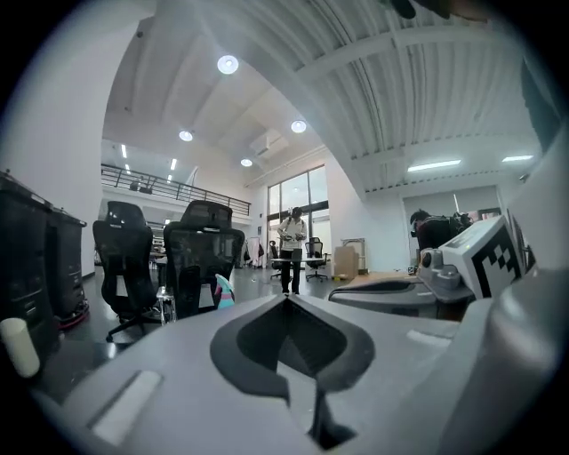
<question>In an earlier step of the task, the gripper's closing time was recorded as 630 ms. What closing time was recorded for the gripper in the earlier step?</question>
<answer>630 ms</answer>
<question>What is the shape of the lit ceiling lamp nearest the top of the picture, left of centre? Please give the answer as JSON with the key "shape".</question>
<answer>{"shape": "round"}</answer>
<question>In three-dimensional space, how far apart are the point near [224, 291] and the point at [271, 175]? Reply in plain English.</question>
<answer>I'd say 6.29 m.</answer>
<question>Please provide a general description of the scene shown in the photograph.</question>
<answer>The photograph shows a bright, high-ceilinged indoor workspace seen through a wide-angle lens, with grey and black equipment in the foreground. Office chairs stand on the left, and a person is standing near the centre in front of tall windows. A railing runs along an upper level in the background.</answer>
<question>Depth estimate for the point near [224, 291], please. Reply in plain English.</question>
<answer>Maybe 0.38 m.</answer>
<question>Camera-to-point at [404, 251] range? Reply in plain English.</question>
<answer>I'd say 3.04 m.</answer>
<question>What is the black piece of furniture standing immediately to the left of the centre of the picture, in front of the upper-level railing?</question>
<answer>It is an office chair.</answer>
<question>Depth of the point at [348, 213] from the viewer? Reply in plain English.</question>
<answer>4.12 m.</answer>
